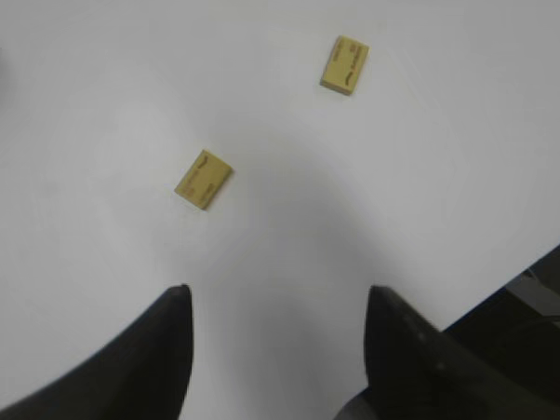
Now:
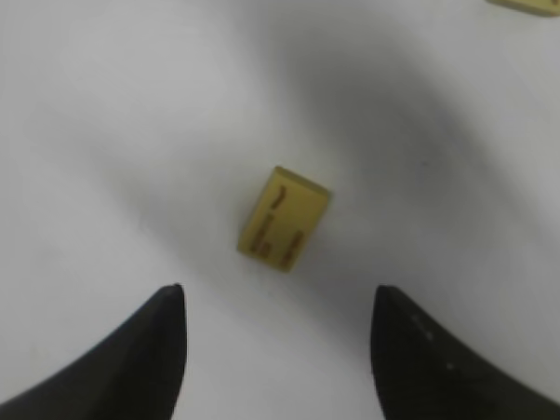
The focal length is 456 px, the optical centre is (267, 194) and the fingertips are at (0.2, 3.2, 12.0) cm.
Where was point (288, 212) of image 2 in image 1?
[207, 171]
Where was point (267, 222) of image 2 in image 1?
[194, 175]
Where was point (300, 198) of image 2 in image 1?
[214, 165]
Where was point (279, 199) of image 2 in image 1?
[203, 163]
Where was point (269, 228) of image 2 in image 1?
[194, 179]
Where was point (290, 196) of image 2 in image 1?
[209, 163]
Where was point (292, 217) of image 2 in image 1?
[208, 174]
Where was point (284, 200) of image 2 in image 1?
[205, 164]
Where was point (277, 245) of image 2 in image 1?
[198, 190]
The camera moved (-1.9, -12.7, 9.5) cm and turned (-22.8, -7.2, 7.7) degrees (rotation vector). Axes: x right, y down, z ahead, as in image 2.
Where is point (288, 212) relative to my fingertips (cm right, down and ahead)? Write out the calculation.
In image 1: (207, 171)
Lens distortion: small
Without the rotation = (207, 171) rotated by (22.8, 7.2, -7.7) degrees = (246, -18)
Shift in y = -18 - 212 = -230 px
Pixels from centre = -18 - 194 = -212 px
Depth = (focal length × move down - pixels from centre × move ahead) / shift = (456 × (-12.7) - (-212) × 9.5) / (-230) = (-5791.2 - (-2014)) / (-230) = -3777.2 / (-230) = 16.4 cm
Right of the camera = (x - centre x) × depth / focal length = (288 - 267) × 16.4 / 456 = 0.8 cm
Down from the camera = (y - centre y) × depth / focal length = (212 - 194) × 16.4 / 456 = 0.6 cm
From the fingertips = (right, down, depth) - fingertips = (0.8, 0.6, 16.4) - (0.2, 3.2, 12.0) = (0.6, -2.6, 4.4) cm
Is that point where the fingertips would close? no
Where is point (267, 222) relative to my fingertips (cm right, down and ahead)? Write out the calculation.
In image 1: (194, 175)
Lens distortion: small
Without the rotation = (194, 175) rotated by (22.8, 7.2, -7.7) degrees = (233, -11)
Shift in y = -11 - 222 = -233 px
Pixels from centre = -11 - 194 = -205 px
Depth = (focal length × move down - pixels from centre × move ahead) / shift = (456 × (-12.7) - (-205) × 9.5) / (-233) = (-5791.2 - (-1947.5)) / (-233) = -3843.7 / (-233) = 16.5 cm
Right of the camera = (x - centre x) × depth / focal length = (267 - 267) × 16.5 / 456 = 0.0 cm
Down from the camera = (y - centre y) × depth / focal length = (222 - 194) × 16.5 / 456 = 1.0 cm
From the fingertips = (right, down, depth) - fingertips = (0.0, 1.0, 16.5) - (0.2, 3.2, 12.0) = (-0.2, -2.2, 4.5) cm
Is that point where the fingertips would close? no
